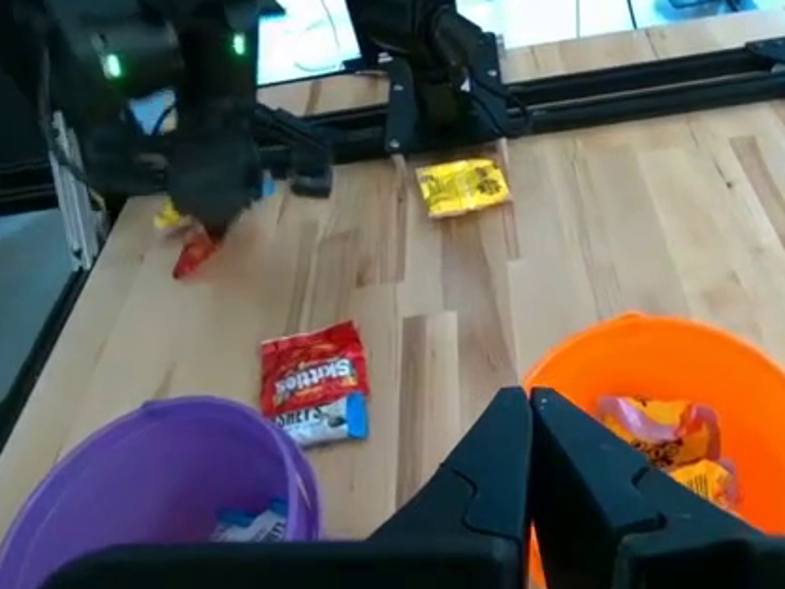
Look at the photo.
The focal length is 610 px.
Q1. Turn the image upside down: which of the purple cup at pixel (191, 458) or the red sweet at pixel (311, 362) would now appear lower?
A1. the red sweet

Q2. If the robot exchanged the positions of the red sweet and the orange cup at pixel (646, 356), would the red sweet appear on the left or right of the orange cup at pixel (646, 356)?
A2. right

Q3. Explaining to a person looking back at the camera: is the red sweet on their right or left relative to the purple cup at pixel (191, 458)?
A3. left

Q4. Is the x-value of the orange cup at pixel (646, 356) larger than that of the purple cup at pixel (191, 458) in the image?
A4. yes

